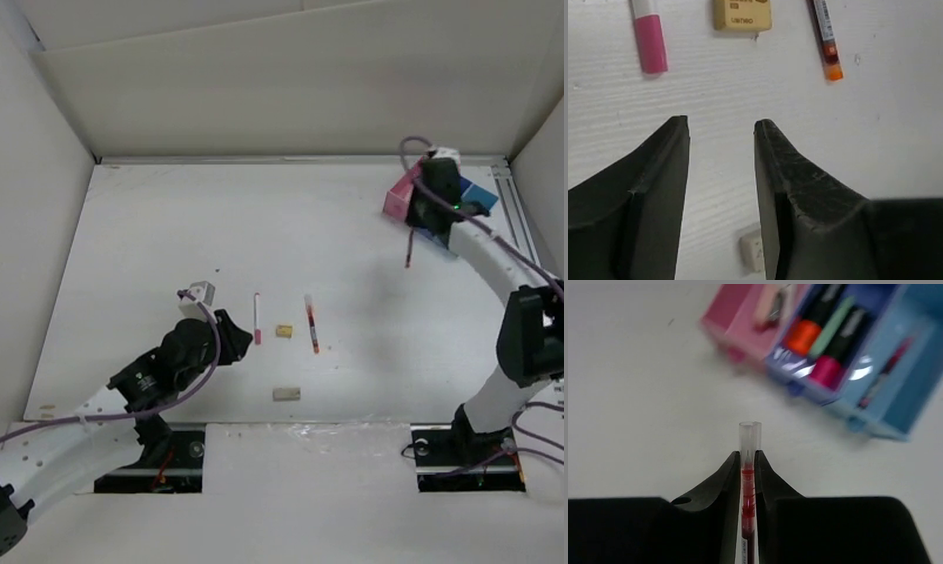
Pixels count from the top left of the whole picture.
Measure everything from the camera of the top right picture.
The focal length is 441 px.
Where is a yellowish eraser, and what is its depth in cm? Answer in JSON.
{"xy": [741, 12], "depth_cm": 25.4}
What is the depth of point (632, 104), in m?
0.23
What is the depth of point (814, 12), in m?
0.30
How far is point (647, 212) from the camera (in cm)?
8.7
